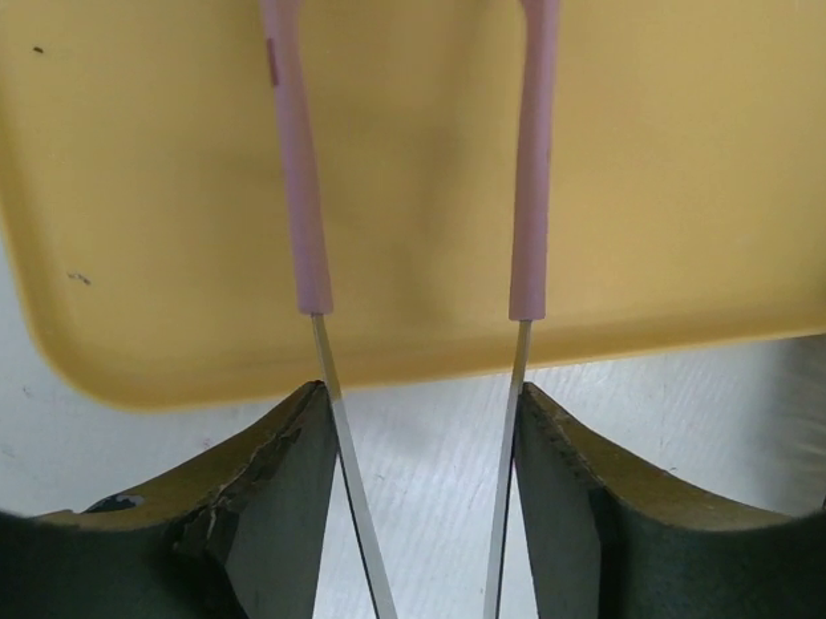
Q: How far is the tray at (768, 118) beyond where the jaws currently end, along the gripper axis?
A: 9.4 centimeters or so.
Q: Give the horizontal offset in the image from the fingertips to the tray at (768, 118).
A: Just about 11.4 centimeters to the right.
